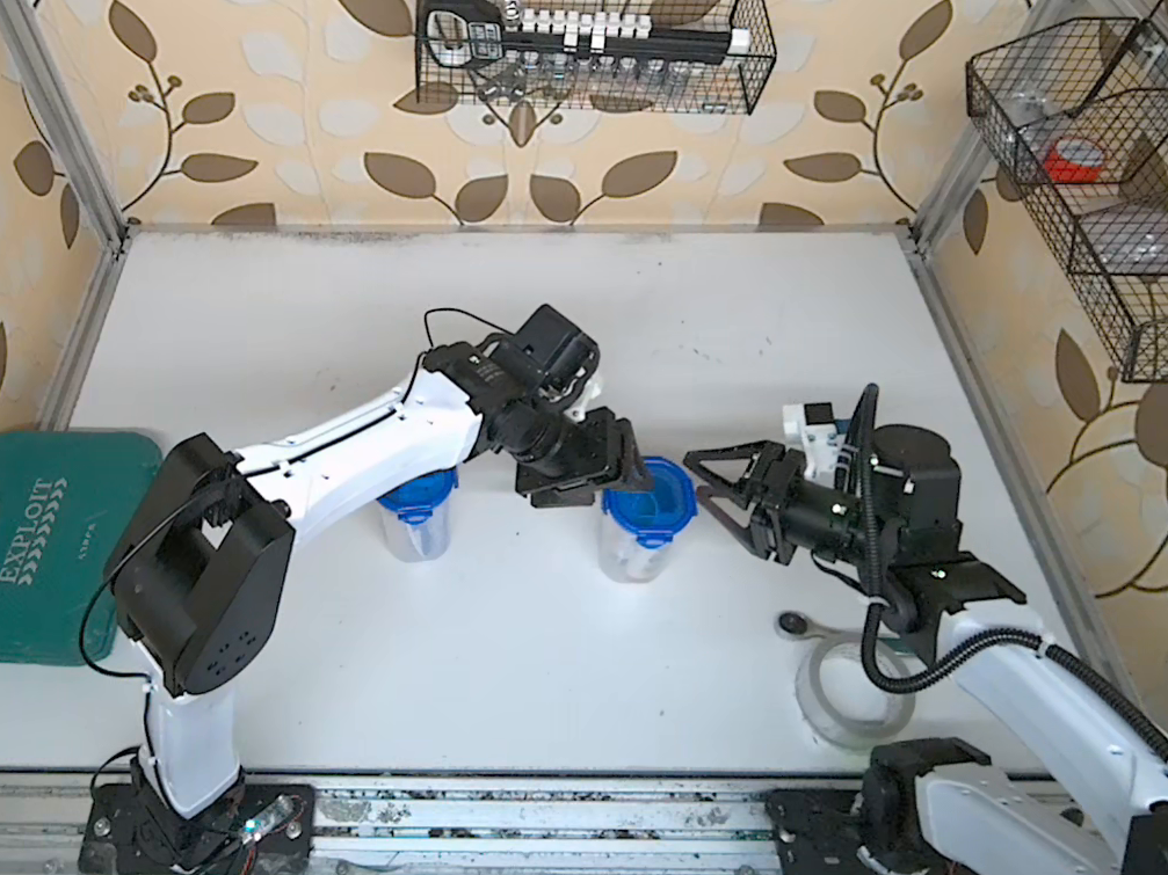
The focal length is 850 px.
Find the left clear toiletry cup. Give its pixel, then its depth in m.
(414, 541), 0.876 m
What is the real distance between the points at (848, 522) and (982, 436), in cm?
42.7
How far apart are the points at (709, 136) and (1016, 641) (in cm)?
74.1
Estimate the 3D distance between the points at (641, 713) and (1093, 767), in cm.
41.6
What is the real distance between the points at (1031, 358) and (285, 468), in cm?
92.8
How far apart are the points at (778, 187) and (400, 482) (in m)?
0.838
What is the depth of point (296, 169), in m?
1.185
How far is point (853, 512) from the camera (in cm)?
70.7
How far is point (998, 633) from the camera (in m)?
0.565
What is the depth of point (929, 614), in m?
0.602
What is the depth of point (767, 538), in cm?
74.8
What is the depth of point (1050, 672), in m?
0.525
